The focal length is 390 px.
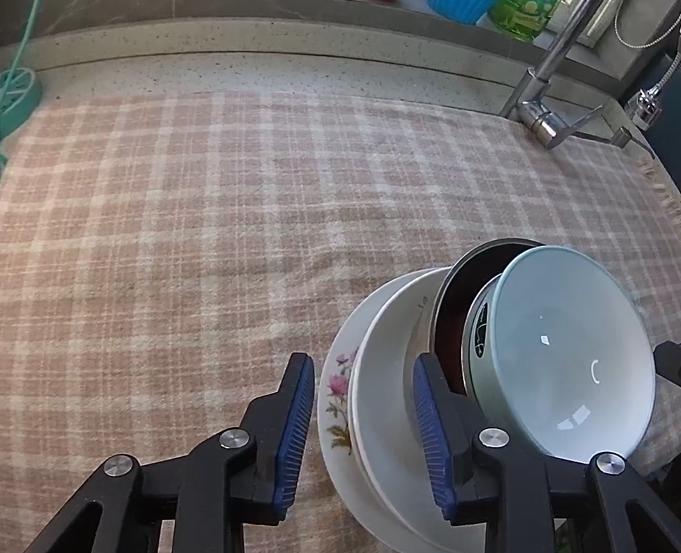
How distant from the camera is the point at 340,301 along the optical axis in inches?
10.81

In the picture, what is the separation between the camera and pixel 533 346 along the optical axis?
6.20 inches

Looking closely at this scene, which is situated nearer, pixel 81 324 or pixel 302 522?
pixel 302 522

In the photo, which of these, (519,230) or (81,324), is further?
(519,230)

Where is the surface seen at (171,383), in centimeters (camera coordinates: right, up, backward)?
(-10.5, -6.7, -22.3)

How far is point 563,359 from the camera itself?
0.540 feet

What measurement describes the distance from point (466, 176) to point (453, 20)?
0.29m

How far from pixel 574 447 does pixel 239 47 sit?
1.741 feet

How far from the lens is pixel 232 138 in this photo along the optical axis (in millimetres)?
324

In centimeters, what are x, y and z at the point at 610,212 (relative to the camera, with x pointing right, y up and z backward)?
(34.3, 8.0, -41.1)

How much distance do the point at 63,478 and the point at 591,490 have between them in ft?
0.87

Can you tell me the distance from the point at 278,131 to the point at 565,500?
34.9cm

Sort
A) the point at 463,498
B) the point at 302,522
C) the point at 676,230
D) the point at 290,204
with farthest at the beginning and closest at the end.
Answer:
1. the point at 676,230
2. the point at 290,204
3. the point at 302,522
4. the point at 463,498

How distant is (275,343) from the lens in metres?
0.25

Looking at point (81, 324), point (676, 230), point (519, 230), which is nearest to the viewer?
point (81, 324)

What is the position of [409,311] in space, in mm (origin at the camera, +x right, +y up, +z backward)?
(40, -20, -226)

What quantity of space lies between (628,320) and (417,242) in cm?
17.6

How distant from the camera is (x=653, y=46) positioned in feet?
1.56

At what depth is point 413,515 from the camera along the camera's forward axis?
16.1cm

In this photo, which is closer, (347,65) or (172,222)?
(172,222)

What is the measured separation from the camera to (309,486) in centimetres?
21.2

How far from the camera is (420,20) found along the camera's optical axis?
1.483 ft

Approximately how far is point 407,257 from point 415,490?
179mm
